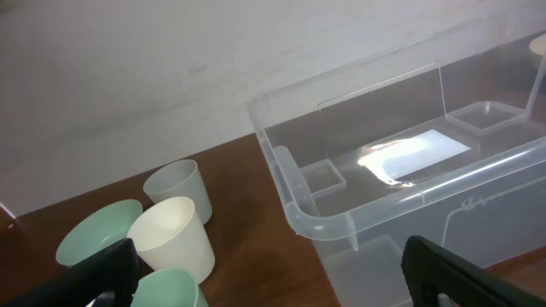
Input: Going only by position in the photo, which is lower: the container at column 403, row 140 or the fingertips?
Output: the fingertips
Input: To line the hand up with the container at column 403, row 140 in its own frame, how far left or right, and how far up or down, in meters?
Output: 0.200 m to the right, 0.097 m down
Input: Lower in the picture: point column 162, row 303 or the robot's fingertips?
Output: point column 162, row 303
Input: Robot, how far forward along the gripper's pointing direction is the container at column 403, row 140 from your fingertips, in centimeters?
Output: 32.5 cm
